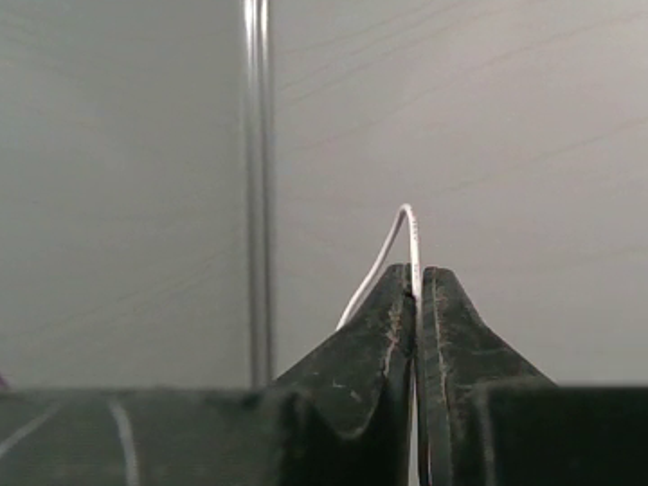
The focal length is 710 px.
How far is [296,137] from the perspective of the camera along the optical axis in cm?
95.9

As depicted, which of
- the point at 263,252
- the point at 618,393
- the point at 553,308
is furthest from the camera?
the point at 263,252

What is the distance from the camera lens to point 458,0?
74.2 cm

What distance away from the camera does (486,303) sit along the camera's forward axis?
77.1 centimetres

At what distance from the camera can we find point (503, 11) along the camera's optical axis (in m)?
0.704

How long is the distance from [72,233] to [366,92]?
0.378 metres

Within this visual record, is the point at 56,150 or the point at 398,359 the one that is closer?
the point at 398,359

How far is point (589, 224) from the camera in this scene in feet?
2.192

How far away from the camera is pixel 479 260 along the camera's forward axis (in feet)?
2.523

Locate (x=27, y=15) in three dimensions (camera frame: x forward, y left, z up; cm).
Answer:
(79.9, 31.9, 24.8)

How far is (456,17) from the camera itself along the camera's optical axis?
0.747 m

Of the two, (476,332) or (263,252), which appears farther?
(263,252)

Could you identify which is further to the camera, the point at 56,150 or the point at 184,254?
the point at 184,254

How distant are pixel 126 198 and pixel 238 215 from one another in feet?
0.544

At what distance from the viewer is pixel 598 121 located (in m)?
0.645

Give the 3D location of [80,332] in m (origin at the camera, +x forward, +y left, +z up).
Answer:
(0.874, 0.279, -0.102)

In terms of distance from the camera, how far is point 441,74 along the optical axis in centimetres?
77.2

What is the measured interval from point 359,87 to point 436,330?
0.790 metres

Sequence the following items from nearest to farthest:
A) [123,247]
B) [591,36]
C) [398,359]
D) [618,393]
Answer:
[618,393]
[398,359]
[591,36]
[123,247]

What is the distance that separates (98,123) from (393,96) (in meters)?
0.348

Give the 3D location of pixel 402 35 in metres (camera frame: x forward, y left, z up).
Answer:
(0.806, -0.091, 0.242)

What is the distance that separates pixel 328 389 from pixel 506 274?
692mm

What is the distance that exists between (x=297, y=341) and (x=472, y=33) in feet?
1.626
